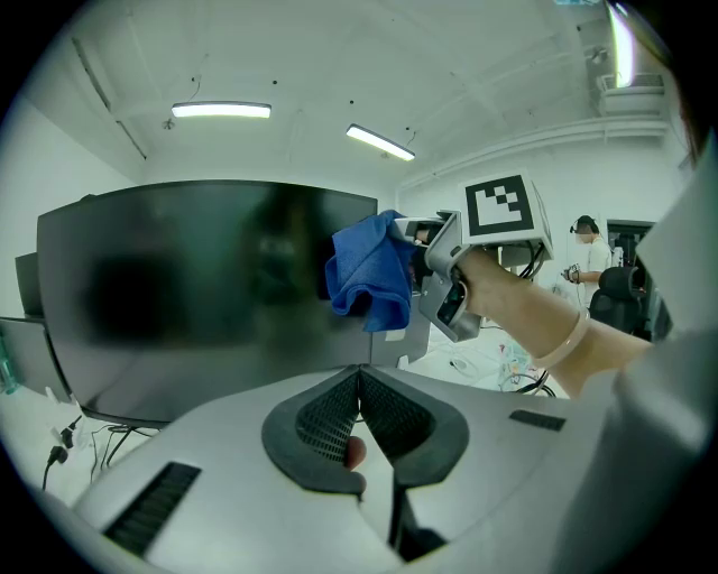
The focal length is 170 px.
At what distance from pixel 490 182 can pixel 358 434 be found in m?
0.46

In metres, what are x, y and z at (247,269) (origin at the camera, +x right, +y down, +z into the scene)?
(-0.131, -0.018, 0.180)

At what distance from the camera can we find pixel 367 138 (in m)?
1.86

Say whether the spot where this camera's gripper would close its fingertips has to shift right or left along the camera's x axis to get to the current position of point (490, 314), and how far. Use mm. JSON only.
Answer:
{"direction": "right", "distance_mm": 138}

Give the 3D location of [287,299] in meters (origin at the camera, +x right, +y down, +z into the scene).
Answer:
(-0.090, 0.020, 0.208)

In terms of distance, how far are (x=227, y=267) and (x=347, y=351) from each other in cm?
20.9

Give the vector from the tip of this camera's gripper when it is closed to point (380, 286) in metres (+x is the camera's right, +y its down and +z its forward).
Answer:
(0.021, -0.051, 0.097)

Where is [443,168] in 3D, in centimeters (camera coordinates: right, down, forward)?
(152.9, -206.2, 247.3)

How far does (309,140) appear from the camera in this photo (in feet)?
7.54

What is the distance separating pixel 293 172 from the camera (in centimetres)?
262.4

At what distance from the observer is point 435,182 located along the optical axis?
282.0cm

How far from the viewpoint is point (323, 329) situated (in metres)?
0.24

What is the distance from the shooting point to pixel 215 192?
14.7 centimetres

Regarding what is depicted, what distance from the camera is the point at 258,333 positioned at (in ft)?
0.64

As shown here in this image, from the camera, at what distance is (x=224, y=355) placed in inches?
6.90

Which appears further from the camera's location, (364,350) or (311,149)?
(311,149)

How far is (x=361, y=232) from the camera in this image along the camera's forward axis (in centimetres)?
22.1

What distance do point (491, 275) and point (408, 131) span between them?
11.149ft

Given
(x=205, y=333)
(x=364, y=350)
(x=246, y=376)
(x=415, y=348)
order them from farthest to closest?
(x=415, y=348) > (x=364, y=350) > (x=246, y=376) > (x=205, y=333)

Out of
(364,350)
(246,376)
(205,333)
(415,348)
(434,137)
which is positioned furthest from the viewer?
(434,137)

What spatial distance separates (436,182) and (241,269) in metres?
3.67

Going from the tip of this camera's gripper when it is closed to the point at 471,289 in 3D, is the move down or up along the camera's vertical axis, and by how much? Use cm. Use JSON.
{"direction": "up", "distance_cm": 4.7}

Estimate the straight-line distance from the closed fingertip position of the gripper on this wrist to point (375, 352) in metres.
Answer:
0.37

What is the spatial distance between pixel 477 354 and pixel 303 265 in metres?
0.70

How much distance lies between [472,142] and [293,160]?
10.247 feet

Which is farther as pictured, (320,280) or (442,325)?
(320,280)

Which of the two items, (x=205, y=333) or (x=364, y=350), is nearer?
(x=205, y=333)
